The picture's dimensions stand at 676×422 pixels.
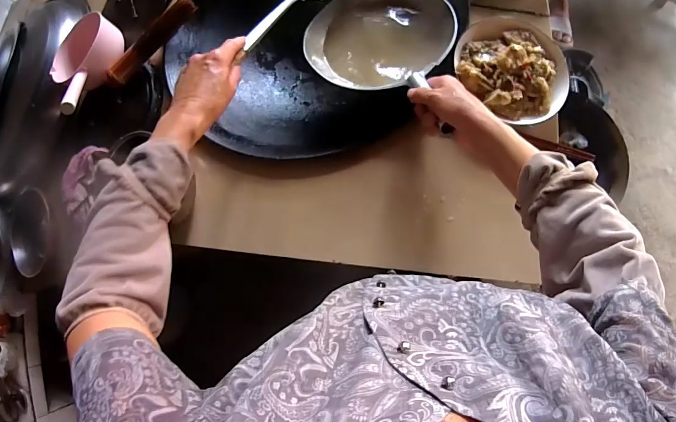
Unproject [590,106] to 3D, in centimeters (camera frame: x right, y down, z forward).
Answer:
(67.4, -30.2, 83.4)

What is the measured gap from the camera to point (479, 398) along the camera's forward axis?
0.19m

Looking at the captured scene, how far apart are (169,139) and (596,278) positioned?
0.42 meters

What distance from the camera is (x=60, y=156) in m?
0.69

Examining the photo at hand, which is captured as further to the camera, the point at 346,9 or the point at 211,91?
the point at 346,9

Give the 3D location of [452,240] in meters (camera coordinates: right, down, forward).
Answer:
(0.167, 0.041, 0.538)

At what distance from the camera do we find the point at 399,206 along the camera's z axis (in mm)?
550

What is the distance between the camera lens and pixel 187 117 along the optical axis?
1.199 feet

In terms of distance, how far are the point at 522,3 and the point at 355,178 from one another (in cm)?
42.5

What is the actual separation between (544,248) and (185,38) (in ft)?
2.38

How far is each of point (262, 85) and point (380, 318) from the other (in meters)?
0.59

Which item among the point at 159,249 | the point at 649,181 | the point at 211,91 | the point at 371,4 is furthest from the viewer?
the point at 649,181

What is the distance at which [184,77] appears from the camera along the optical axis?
39.0cm

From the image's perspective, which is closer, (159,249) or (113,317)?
(113,317)

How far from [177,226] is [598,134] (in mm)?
1017

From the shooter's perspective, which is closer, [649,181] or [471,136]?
[471,136]

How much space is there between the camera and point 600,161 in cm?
82.9

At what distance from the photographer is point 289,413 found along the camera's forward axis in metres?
0.21

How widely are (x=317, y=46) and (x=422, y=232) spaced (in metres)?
0.36

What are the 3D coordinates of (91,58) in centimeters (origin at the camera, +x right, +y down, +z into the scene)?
(-46.5, -30.6, 57.1)

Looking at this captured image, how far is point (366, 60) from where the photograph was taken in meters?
0.59

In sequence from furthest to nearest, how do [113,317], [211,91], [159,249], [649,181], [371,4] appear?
1. [649,181]
2. [371,4]
3. [211,91]
4. [159,249]
5. [113,317]

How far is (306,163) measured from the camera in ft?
1.90
